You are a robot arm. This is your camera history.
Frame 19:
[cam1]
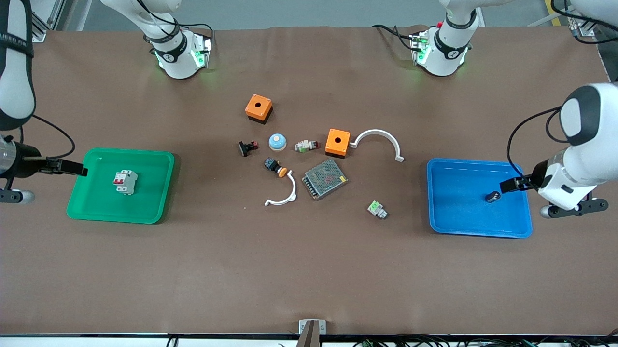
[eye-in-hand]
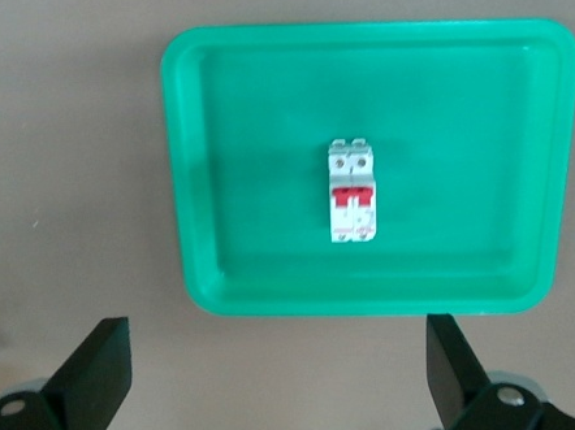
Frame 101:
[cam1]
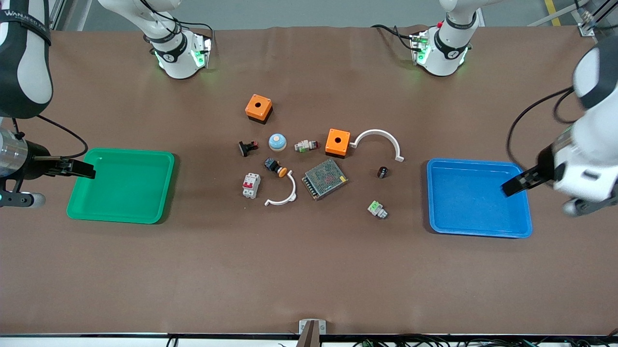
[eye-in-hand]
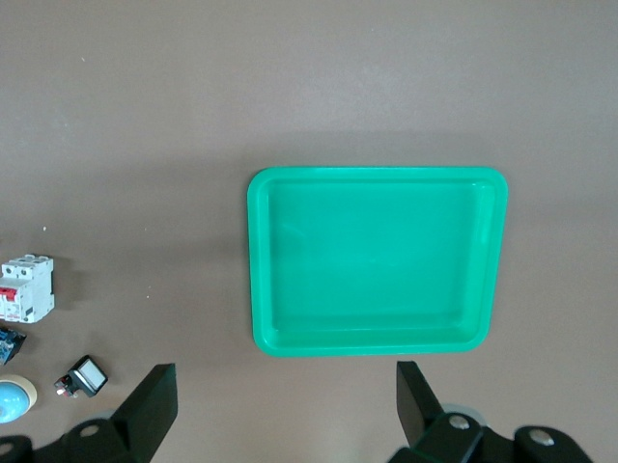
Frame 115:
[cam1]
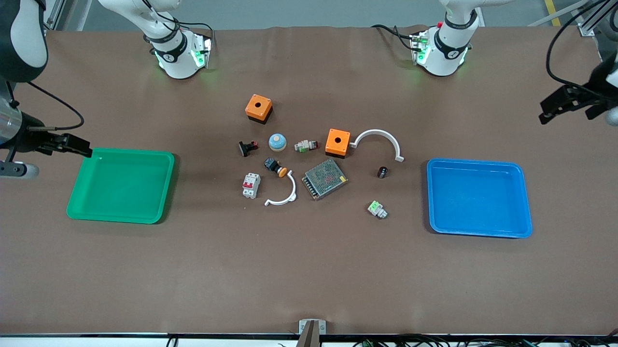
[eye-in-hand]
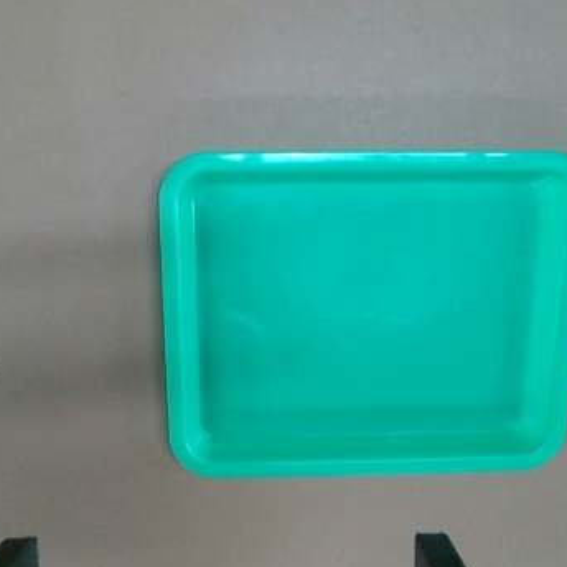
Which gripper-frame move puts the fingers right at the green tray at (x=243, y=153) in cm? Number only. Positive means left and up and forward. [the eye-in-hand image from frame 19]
4.7, 1.5, 29.2
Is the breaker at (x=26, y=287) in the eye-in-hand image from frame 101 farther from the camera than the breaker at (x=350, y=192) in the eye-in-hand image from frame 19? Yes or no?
yes
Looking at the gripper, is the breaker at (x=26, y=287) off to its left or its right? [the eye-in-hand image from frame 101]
left
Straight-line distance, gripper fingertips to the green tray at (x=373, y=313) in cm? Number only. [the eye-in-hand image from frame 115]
38.5
